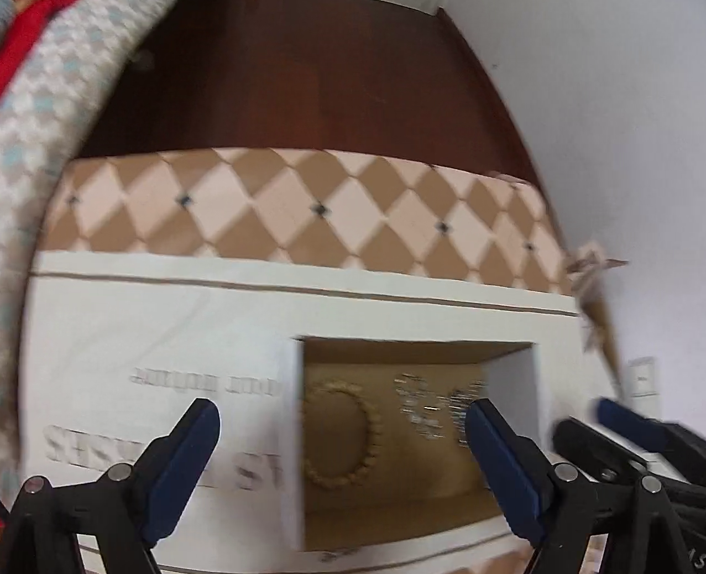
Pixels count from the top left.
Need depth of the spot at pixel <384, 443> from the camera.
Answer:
Maybe 23.5 centimeters.
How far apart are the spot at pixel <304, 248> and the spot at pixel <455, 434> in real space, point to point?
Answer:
They're about 19.9 centimeters apart.
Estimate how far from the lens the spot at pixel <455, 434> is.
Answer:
It's 25.3 centimeters away.
